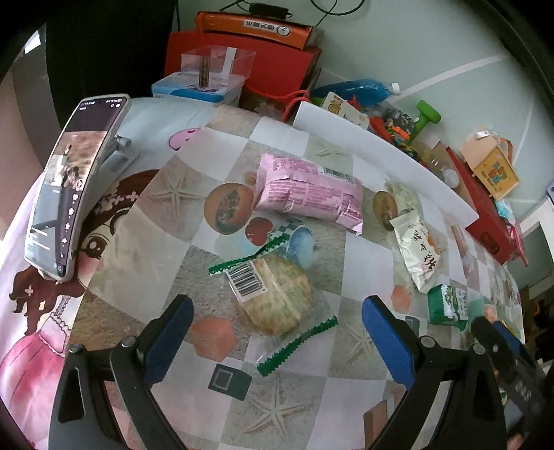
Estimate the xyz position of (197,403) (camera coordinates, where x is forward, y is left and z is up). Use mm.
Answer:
(100, 50, -106)

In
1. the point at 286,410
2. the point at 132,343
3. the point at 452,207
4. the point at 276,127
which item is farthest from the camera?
the point at 452,207

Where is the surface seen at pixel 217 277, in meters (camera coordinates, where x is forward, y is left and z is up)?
(0.145, 0.041, -0.027)

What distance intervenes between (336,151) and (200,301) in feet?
0.729

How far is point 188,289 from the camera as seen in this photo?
0.134m

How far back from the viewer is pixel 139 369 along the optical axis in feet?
0.175

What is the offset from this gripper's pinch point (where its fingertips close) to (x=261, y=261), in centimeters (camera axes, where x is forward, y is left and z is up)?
(0.8, 0.9, 2.0)

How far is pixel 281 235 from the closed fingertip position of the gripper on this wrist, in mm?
51

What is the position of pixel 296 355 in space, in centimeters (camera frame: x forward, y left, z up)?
(13.3, -1.4, -8.1)

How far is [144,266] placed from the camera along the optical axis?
0.123 metres

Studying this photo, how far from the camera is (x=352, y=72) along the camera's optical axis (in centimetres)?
40.1

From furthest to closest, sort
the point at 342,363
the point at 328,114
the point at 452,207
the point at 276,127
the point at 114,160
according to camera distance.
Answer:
1. the point at 452,207
2. the point at 328,114
3. the point at 276,127
4. the point at 114,160
5. the point at 342,363

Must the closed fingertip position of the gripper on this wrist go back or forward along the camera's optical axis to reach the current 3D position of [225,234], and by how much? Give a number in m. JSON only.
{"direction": "forward", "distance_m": 0.031}

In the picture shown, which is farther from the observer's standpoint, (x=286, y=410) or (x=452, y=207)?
(x=452, y=207)

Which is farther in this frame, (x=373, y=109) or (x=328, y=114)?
(x=373, y=109)

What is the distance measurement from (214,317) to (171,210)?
0.086 meters

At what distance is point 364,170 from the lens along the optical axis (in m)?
0.240

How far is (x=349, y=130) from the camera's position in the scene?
25.9 centimetres

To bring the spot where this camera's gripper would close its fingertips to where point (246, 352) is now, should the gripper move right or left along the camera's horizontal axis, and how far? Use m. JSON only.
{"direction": "left", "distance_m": 0.019}

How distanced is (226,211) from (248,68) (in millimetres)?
318

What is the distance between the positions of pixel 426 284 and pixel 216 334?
0.691ft

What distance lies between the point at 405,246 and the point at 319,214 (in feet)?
0.347

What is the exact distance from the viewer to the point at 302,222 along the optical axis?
18.8 centimetres

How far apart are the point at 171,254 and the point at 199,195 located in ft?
0.185

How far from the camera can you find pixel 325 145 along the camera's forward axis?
0.786ft

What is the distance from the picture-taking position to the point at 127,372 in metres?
0.048
